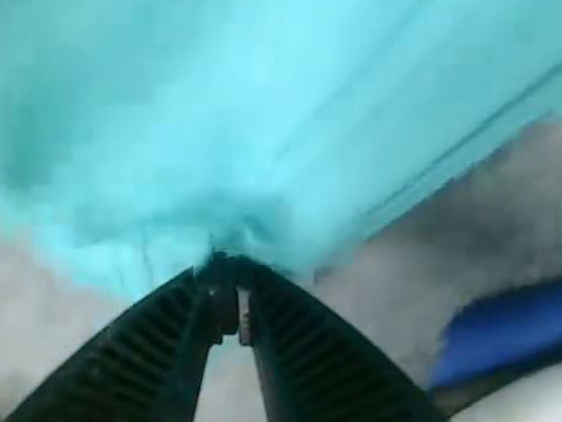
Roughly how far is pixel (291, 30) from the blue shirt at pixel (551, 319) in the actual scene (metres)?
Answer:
Approximately 0.085 m
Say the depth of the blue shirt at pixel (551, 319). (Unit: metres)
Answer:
Approximately 0.129 m
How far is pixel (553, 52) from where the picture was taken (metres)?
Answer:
Approximately 0.107 m
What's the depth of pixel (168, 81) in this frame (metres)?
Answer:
Approximately 0.123 m
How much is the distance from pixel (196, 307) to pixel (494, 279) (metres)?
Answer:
Approximately 0.076 m
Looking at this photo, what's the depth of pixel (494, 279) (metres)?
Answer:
Approximately 0.144 m
